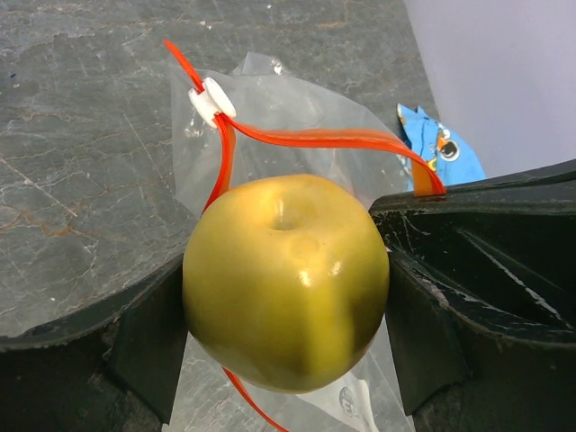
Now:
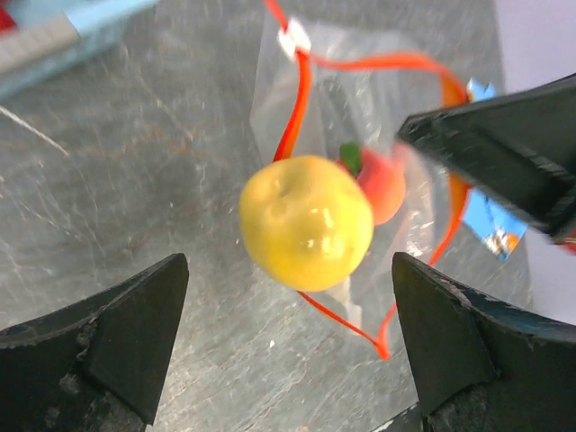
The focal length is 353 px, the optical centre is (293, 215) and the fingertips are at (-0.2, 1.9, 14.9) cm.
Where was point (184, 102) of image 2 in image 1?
[63, 175]
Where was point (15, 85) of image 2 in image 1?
out of view
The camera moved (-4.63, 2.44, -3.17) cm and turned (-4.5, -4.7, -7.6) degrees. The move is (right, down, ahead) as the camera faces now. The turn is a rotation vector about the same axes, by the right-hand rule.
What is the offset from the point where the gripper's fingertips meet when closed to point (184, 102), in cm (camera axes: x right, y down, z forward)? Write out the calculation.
Match in image 1: (63, 175)
Lens distortion: small
With the camera's turn undone = (63, 175) rotated by (4.5, 4.7, 7.6) degrees = (108, 122)
Parallax in x = 108 - 184 = -76 px
Pixels from centre = 108 - 293 = -185 px
Depth = (focal length × move right - pixels from centre × move ahead) / parallax = (353 × (-4.63) - (-185) × (-3.17)) / (-76) = (-1634.39 - 586.45) / (-76) = -2220.84 / (-76) = 29.2 cm
Right of the camera = (x - centre x) × depth / focal length = (184 - 293) × 29.2 / 353 = -9.0 cm
Down from the camera = (y - centre y) × depth / focal length = (102 - 215) × 29.2 / 353 = -9.3 cm
Offset = (right, down, depth) - fingertips = (-9.0, -9.3, 29.2) - (-0.2, 1.9, 14.9) = (-8.8, -11.2, 14.3) cm
Between the fingers? no
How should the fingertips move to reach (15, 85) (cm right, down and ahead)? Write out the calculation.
Match in image 1: out of view, so can't triangulate
Estimated depth ≈ 20.6 cm
Right of the camera ≈ -16.5 cm
Down from the camera ≈ -7.7 cm
Offset = (right, down, depth) - fingertips = (-16.5, -7.7, 20.6) - (-0.2, 1.9, 14.9) = (-16.3, -9.6, 5.7) cm
Between the fingers? no
